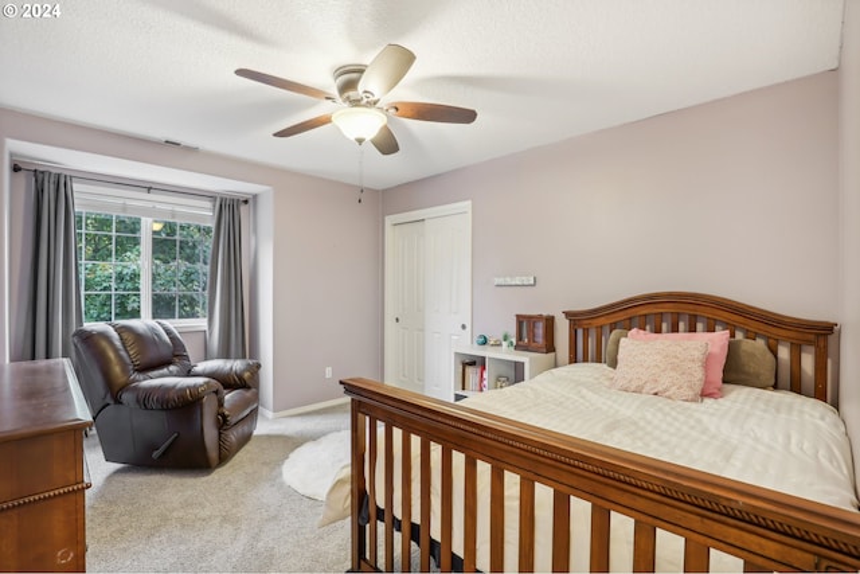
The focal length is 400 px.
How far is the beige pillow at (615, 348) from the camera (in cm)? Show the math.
Edge pixels: (621, 329), (608, 366)
Real size ~ 26.4 cm
Apparent size = sqrt((621 - 608)**2 + (366 - 329)**2) = 39 px
Distance = focal length * real size / apparent size = 400 * 26.4 / 39 = 270.8 cm
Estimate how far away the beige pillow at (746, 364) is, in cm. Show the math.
Edge pixels: (723, 369), (776, 369)
Real size ~ 29.6 cm
Apparent size = 776 - 723 = 53 px
Distance = focal length * real size / apparent size = 400 * 29.6 / 53 = 223.4 cm
